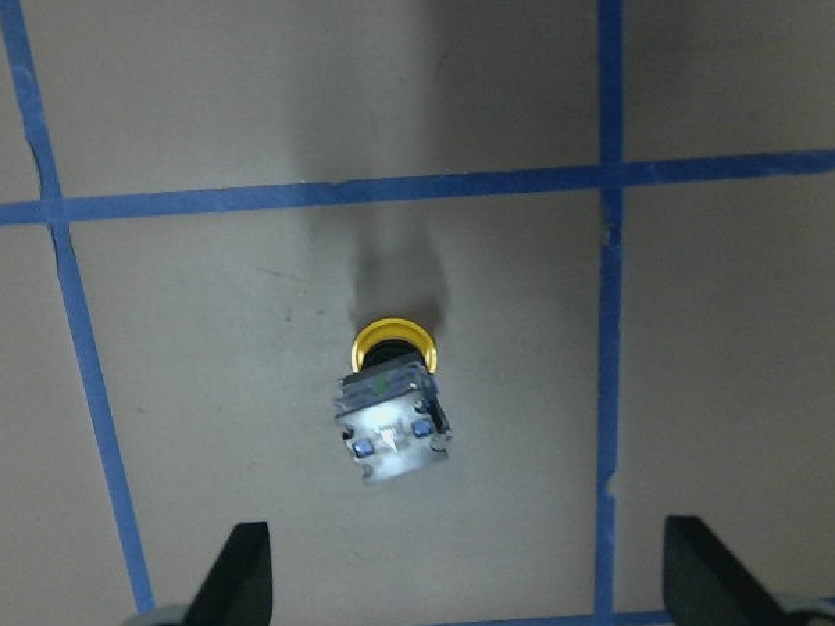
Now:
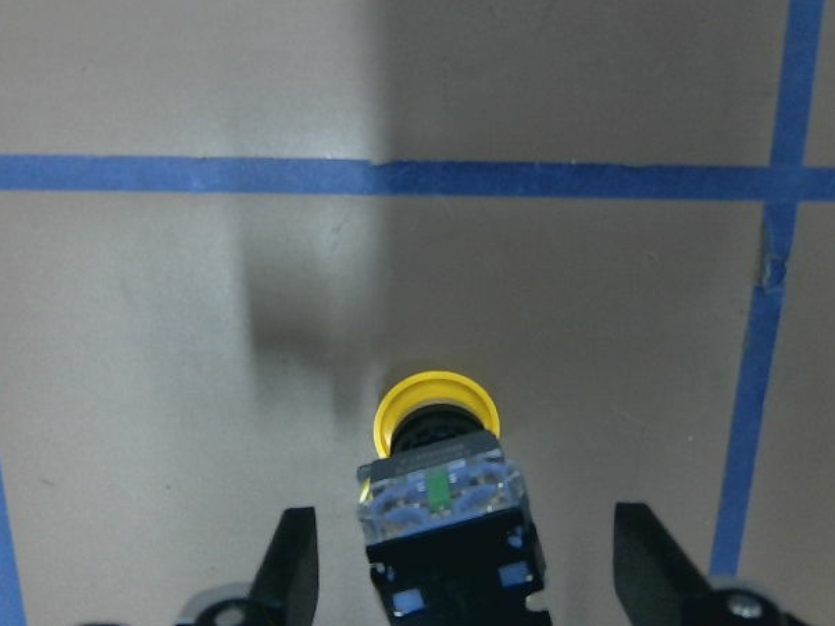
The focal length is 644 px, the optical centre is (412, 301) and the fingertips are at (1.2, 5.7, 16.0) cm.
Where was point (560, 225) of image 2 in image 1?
[462, 215]
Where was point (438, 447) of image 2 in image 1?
[384, 364]
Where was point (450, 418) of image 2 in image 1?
[395, 347]
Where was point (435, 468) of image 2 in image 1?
[379, 374]
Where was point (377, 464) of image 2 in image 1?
[348, 376]
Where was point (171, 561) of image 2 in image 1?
[225, 459]
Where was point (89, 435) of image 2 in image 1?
[165, 377]
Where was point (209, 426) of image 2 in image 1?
[242, 366]
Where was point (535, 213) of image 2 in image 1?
[444, 207]
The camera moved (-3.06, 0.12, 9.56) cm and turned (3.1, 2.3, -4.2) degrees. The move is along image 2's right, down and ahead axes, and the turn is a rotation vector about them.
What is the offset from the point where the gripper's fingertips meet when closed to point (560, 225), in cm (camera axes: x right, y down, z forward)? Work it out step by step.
Match in image 1: (462, 215)
Lens distortion: small
With the camera's turn undone = (462, 215) rotated by (-3.1, -2.3, 4.2) degrees = (441, 253)
Parallax in x = 441 − 560 = -119 px
Pixels from centre = 441 − 412 = 29 px
Depth = (focal length × move right − pixels from centre × move ahead) / parallax = (644 × (-3.06) − 29 × 9.56) / (-119) = (-1970.64 − 277.24) / (-119) = -2247.88 / (-119) = 18.9 cm
Right of the camera = (x − centre x) × depth / focal length = (560 − 412) × 18.9 / 644 = 4.3 cm
Down from the camera = (y − centre y) × depth / focal length = (225 − 301) × 18.9 / 644 = -2.2 cm
From the fingertips = (right, down, depth) − fingertips = (4.3, -2.2, 18.9) − (1.2, 5.7, 16.0) = (3.1, -7.9, 2.9) cm
Between the fingers? no
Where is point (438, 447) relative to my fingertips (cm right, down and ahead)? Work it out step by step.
Match in image 1: (384, 364)
Lens distortion: small
With the camera's turn undone = (384, 364) rotated by (-3.1, -2.3, 4.2) degrees = (352, 396)
Parallax in x = 352 − 438 = -86 px
Pixels from centre = 352 − 412 = -60 px
Depth = (focal length × move right − pixels from centre × move ahead) / parallax = (644 × (-3.06) − (-60) × 9.56) / (-86) = (-1970.64 − (-573.6)) / (-86) = -1397.04 / (-86) = 16.2 cm
Right of the camera = (x − centre x) × depth / focal length = (438 − 412) × 16.2 / 644 = 0.7 cm
Down from the camera = (y − centre y) × depth / focal length = (447 − 301) × 16.2 / 644 = 3.7 cm
From the fingertips = (right, down, depth) − fingertips = (0.7, 3.7, 16.2) − (1.2, 5.7, 16.0) = (-0.5, -2.0, 0.2) cm
Between the fingers? no
